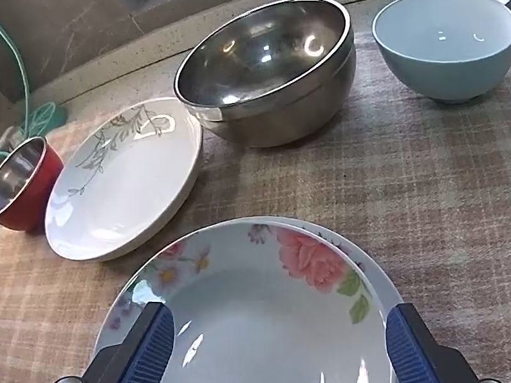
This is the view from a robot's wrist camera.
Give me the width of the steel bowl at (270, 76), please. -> It measures about 12.0 cm.
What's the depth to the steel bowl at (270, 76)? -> It's 32.9 cm away.
